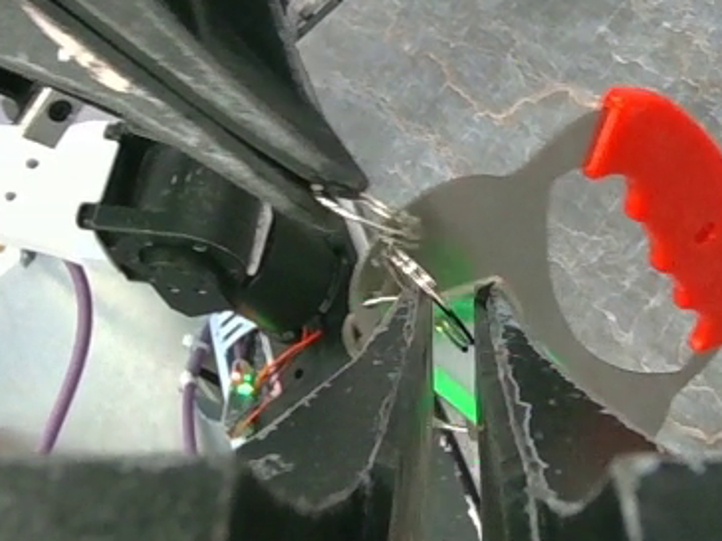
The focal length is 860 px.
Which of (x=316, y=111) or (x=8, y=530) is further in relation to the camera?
(x=316, y=111)

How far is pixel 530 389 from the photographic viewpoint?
97mm

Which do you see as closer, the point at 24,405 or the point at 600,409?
the point at 600,409

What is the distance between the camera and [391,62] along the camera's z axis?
0.575 metres

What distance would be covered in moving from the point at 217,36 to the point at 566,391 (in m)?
0.101

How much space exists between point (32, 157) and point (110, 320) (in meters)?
0.247

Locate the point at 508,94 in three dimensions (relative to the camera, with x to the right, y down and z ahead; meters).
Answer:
(0.088, -0.104, 0.492)

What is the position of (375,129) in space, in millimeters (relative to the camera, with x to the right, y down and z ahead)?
(11, -92, 557)

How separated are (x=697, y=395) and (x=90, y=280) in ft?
1.607

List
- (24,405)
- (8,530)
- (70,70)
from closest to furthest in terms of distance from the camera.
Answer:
1. (8,530)
2. (70,70)
3. (24,405)

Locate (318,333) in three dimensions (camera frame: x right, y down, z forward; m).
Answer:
(-0.022, 0.035, 0.492)

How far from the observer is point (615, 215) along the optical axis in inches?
16.28

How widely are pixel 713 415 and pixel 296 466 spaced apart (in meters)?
0.312

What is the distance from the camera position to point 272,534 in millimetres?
44

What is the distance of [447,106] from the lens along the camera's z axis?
1.711ft

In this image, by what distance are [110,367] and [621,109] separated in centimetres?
52.1

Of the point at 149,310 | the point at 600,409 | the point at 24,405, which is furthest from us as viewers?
the point at 24,405

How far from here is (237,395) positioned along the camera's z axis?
523mm

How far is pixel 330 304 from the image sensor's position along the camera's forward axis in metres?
0.495

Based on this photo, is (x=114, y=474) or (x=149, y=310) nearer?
(x=114, y=474)

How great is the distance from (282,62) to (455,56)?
38.3 cm

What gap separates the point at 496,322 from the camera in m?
0.126

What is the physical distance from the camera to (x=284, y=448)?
3.23 inches
